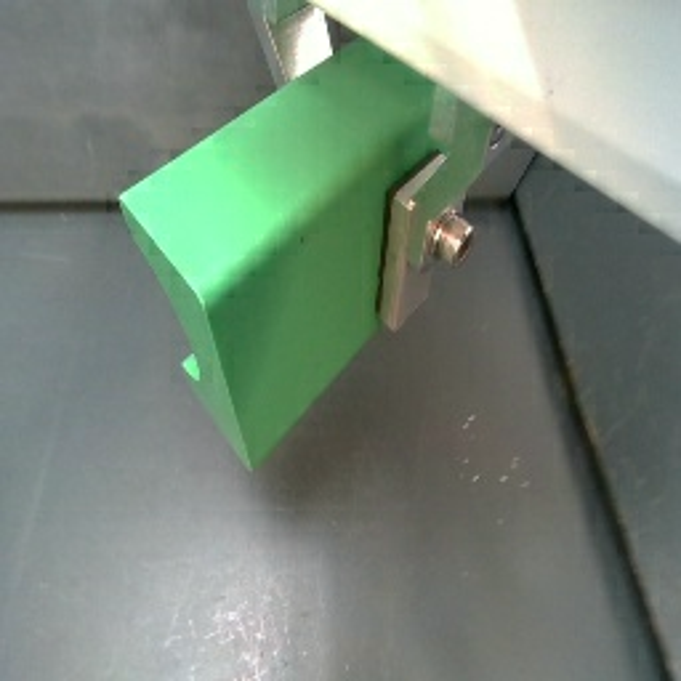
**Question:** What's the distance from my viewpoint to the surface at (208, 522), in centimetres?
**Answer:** About 18 centimetres.

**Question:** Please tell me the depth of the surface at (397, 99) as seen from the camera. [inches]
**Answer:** About 4 inches.

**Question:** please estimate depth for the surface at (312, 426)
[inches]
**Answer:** About 8 inches.

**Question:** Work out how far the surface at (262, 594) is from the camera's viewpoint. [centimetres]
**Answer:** About 17 centimetres.

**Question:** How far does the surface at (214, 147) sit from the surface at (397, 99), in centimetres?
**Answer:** About 5 centimetres.

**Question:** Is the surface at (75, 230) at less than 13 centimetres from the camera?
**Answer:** No.

